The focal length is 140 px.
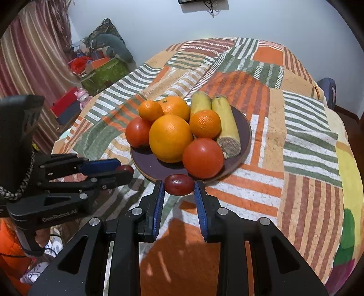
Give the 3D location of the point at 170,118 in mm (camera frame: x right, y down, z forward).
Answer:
(-9, -40, 172)

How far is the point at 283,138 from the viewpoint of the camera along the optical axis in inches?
6.79

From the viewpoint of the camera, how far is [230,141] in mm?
160

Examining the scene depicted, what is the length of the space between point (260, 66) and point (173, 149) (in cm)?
39.6

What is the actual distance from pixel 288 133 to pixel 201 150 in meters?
0.15

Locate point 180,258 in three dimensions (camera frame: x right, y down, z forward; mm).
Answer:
(2, 106, 109)

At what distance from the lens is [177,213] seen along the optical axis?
5.90 inches

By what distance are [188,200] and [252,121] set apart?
16.4 centimetres

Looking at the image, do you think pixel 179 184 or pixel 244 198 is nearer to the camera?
pixel 179 184

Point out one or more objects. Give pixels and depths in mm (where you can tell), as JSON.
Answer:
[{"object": "striped patchwork cloth", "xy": [307, 141]}, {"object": "dark plate", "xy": [246, 127], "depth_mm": 190}]

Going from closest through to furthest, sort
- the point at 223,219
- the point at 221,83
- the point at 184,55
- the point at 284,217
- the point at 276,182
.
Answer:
the point at 223,219 → the point at 284,217 → the point at 276,182 → the point at 221,83 → the point at 184,55

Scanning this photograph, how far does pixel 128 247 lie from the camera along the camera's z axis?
0.05 metres

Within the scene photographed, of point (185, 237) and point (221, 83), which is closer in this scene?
point (185, 237)

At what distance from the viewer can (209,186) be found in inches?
6.31

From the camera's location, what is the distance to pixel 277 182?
0.14m

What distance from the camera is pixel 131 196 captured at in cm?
17.8

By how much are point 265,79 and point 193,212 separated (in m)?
0.39

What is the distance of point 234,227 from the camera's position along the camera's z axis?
63mm
